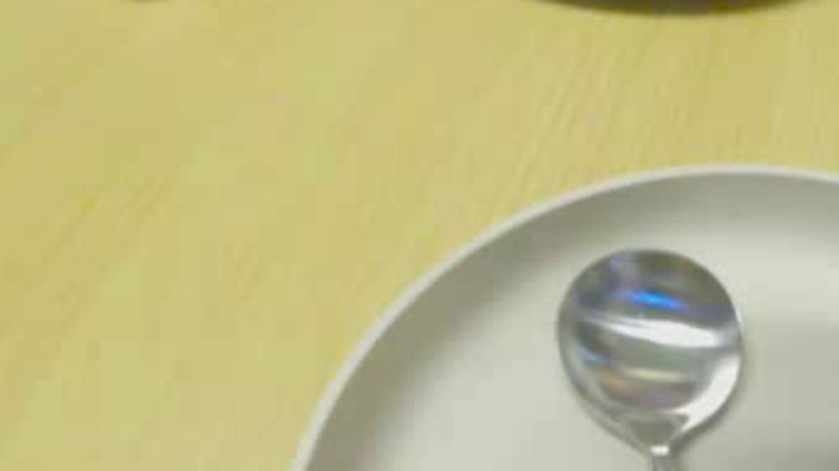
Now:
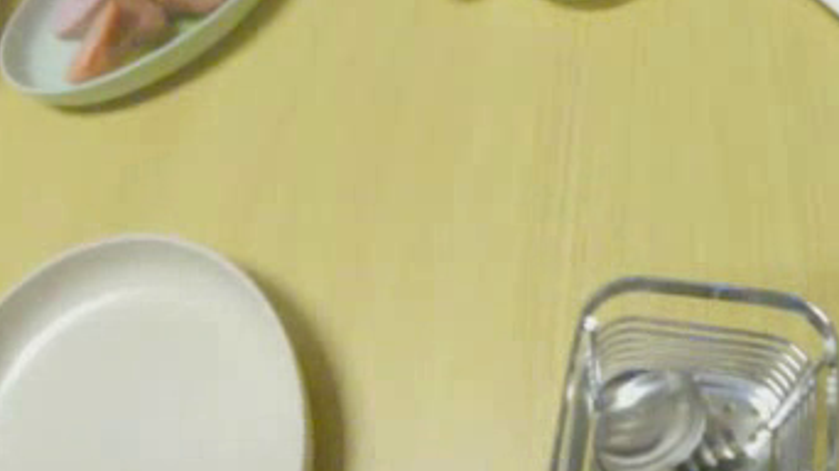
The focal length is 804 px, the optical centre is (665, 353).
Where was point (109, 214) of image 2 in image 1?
[650, 141]
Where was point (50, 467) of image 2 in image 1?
out of view
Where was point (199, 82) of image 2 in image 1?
[766, 17]
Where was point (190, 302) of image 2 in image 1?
out of view
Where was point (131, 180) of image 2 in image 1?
[684, 105]
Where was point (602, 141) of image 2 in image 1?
out of view
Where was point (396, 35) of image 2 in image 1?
out of view
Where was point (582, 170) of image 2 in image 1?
out of view
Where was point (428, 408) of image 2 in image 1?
out of view
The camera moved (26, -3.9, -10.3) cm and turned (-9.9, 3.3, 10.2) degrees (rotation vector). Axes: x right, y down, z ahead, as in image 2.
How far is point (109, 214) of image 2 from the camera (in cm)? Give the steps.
Same point in image 1: (650, 141)
Lens distortion: too large to triangulate
Depth ≈ 35.3 cm
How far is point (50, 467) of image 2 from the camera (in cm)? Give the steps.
Same point in image 1: out of view, so can't triangulate
Depth ≈ 29.1 cm
